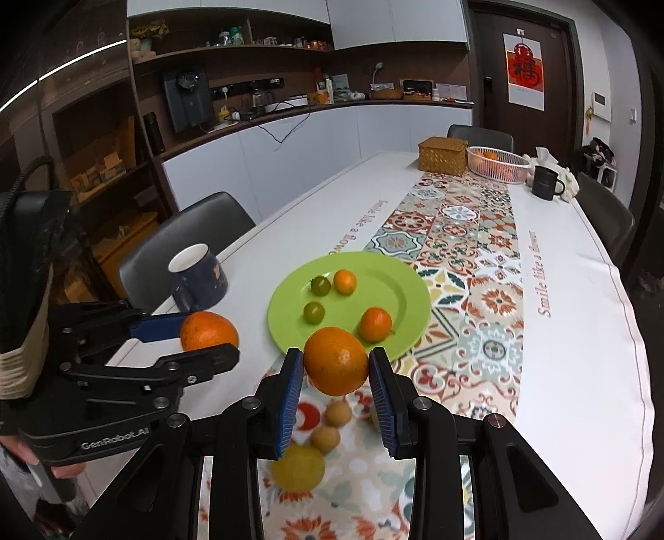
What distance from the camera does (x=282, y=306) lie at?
354 millimetres

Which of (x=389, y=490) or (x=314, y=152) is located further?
(x=314, y=152)

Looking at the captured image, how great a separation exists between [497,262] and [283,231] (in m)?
0.449

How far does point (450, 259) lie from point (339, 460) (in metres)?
0.353

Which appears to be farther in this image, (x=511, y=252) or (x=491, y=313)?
(x=511, y=252)

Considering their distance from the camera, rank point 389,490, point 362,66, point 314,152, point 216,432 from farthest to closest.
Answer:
point 362,66 → point 314,152 → point 389,490 → point 216,432

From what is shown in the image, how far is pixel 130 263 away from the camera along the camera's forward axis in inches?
15.99

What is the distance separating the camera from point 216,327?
145 millimetres

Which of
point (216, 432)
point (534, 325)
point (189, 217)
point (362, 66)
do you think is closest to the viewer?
point (216, 432)

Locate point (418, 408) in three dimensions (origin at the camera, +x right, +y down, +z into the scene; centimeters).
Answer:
(2.5, 3.7, 6.9)

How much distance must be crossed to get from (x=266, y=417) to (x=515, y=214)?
2.257 ft

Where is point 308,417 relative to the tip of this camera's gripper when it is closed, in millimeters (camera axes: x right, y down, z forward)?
(-30, 102, 115)

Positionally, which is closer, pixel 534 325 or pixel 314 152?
pixel 534 325

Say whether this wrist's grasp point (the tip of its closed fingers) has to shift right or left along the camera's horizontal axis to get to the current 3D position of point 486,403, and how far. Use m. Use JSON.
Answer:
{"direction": "right", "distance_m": 0.161}

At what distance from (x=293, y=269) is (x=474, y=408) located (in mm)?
353

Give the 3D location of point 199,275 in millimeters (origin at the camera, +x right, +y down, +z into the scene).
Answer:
(-211, -17, 357)

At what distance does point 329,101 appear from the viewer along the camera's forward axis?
57.71 inches

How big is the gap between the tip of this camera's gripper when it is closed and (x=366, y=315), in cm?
16.6

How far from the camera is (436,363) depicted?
0.889ft

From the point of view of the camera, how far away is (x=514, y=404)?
20.9 cm

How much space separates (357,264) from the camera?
0.405 m

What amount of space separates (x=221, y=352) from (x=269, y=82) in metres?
1.943

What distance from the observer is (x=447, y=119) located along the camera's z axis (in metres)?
1.400

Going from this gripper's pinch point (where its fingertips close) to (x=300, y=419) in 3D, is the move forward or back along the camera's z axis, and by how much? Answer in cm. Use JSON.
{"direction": "forward", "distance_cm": 11.4}

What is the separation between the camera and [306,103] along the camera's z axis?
1202mm

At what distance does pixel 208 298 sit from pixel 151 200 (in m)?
1.212

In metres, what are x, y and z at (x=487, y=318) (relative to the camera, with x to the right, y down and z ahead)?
(0.207, 0.044, 0.304)
